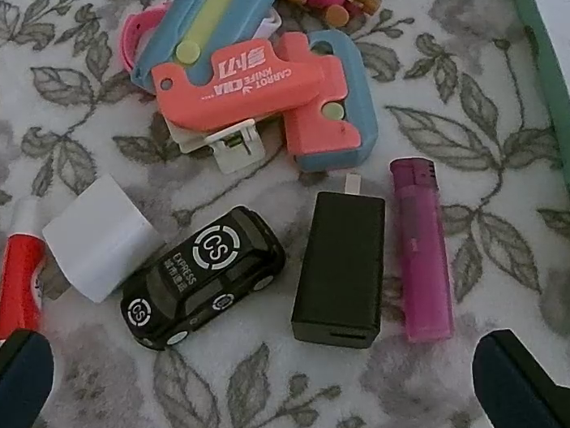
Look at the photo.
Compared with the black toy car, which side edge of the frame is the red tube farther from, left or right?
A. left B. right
B.
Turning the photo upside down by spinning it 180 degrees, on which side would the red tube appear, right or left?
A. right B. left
A.
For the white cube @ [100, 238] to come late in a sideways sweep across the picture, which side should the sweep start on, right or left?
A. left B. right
B.
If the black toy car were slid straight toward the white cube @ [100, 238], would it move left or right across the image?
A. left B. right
A.
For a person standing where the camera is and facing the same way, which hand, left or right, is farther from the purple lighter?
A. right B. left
B.
